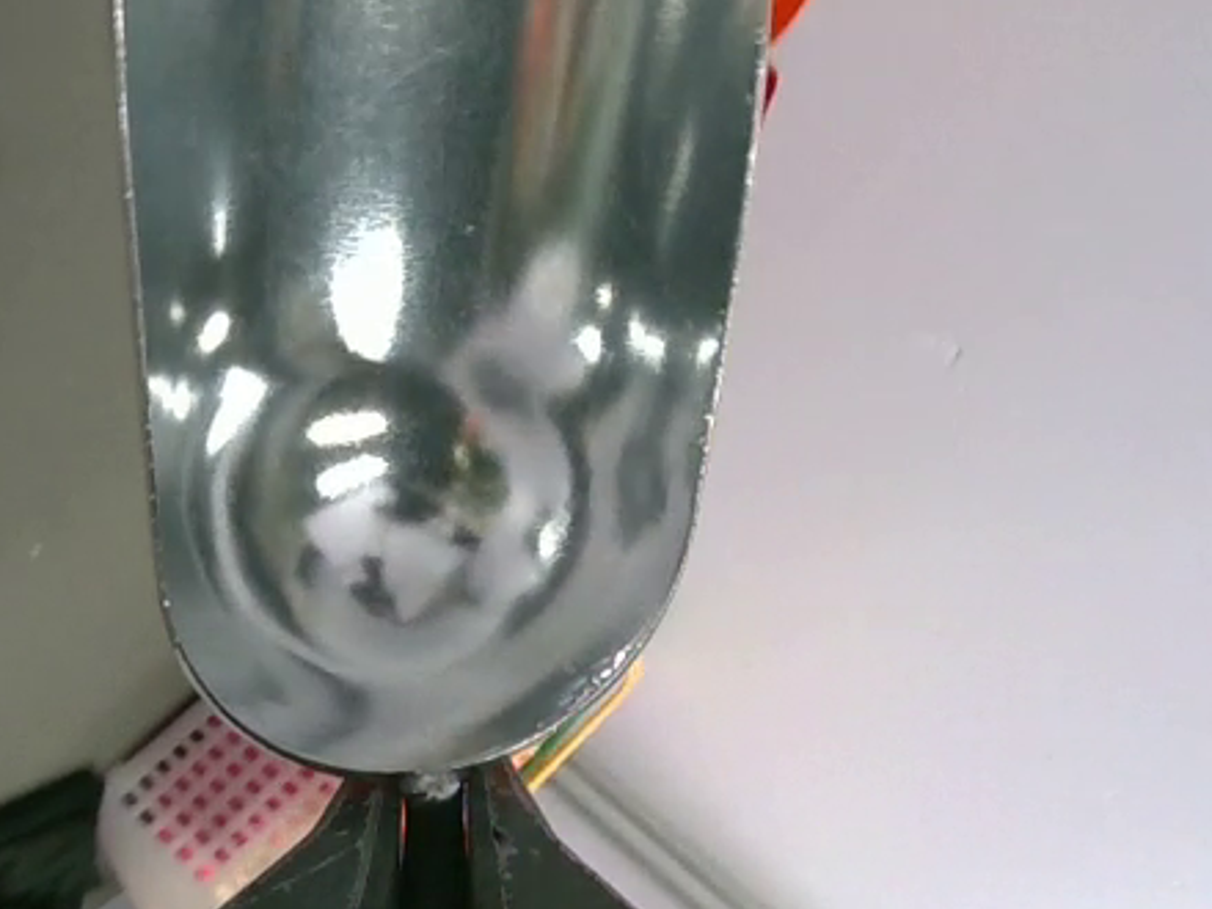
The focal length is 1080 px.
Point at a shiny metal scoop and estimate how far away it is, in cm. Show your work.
Pixel: (442, 177)
Edges: (144, 358), (720, 358)
Apparent span = 720 - 144 = 576 px
True span ~ 6.0 cm
Distance from the camera = focal length * true span / apparent span = 1080 * 6.0 / 576 = 11.2 cm
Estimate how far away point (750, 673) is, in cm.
68.9
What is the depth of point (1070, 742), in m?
0.574
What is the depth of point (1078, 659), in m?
0.549
